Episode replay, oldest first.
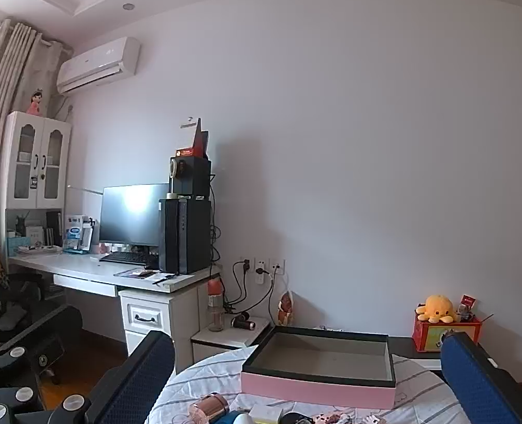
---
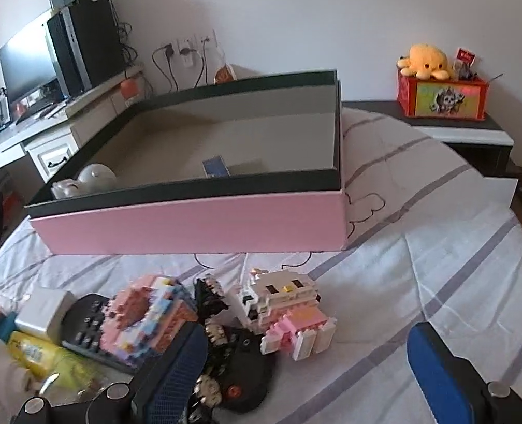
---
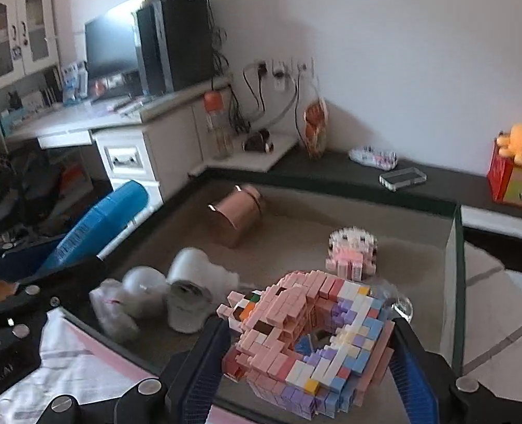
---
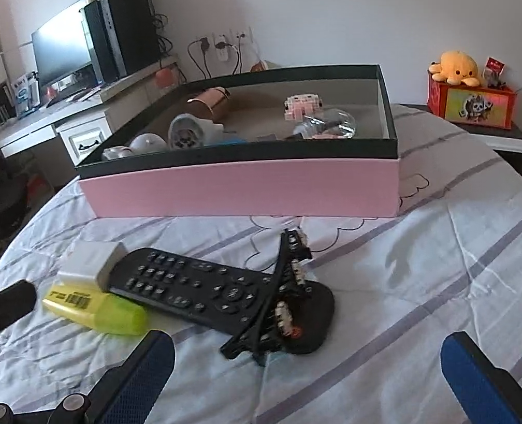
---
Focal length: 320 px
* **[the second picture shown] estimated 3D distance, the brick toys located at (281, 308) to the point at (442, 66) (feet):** 4
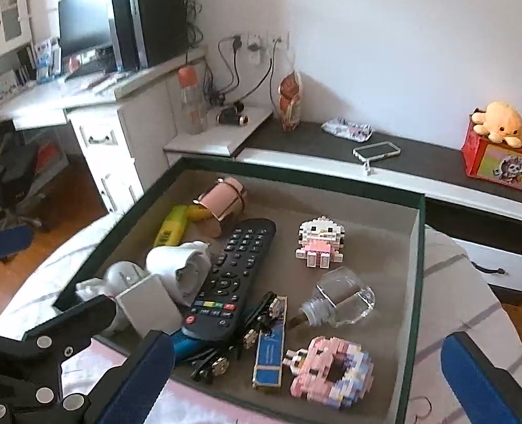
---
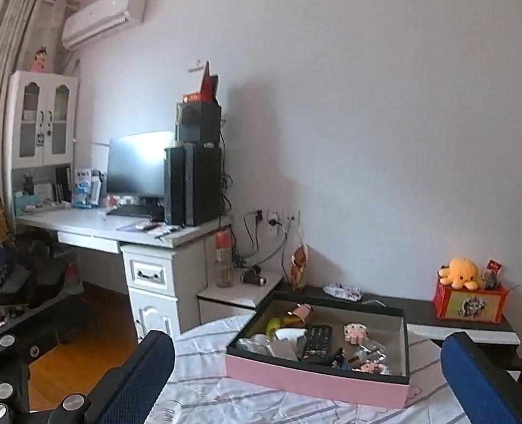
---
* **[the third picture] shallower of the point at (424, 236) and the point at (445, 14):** point at (424, 236)
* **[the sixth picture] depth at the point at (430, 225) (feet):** 4
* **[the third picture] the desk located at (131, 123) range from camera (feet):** 3
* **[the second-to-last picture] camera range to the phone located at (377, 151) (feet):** 3
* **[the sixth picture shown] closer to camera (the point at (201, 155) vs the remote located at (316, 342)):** remote located at (316, 342)
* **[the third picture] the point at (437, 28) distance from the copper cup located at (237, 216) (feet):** 3
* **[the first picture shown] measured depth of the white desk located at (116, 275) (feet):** 5
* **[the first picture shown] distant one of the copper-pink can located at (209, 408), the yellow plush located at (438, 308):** yellow plush
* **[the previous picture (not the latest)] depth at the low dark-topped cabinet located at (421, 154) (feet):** 3
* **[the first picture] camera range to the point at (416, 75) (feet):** 5
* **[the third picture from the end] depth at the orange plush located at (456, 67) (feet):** 3
